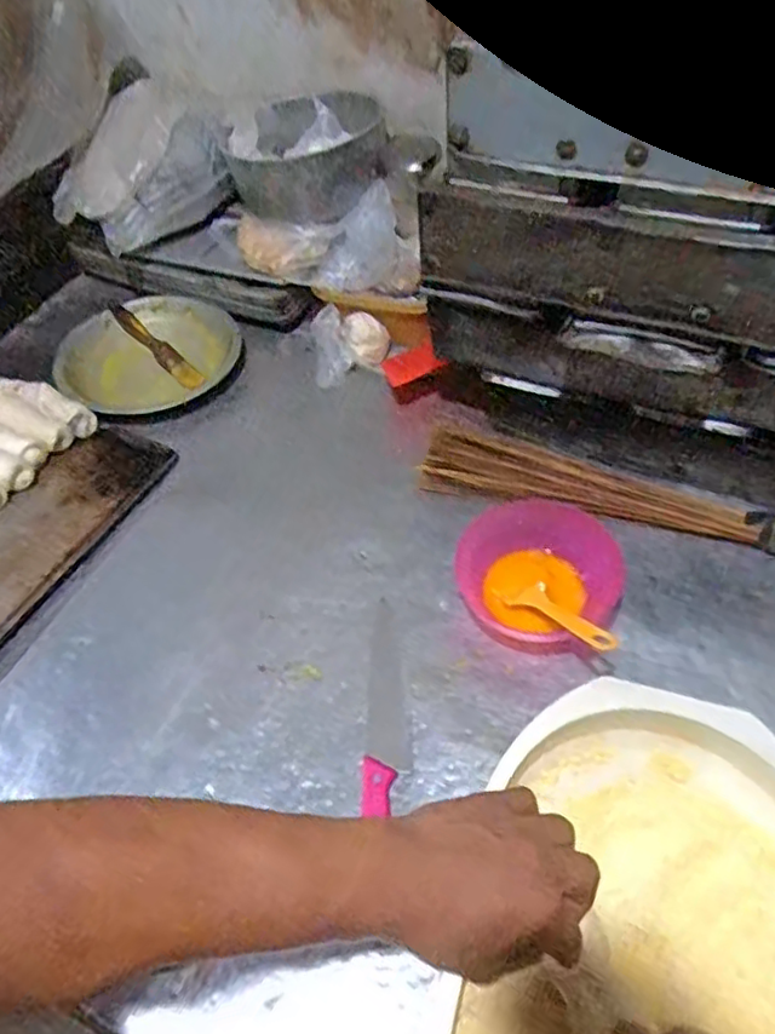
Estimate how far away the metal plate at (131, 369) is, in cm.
87.3
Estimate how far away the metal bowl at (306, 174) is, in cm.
88.0
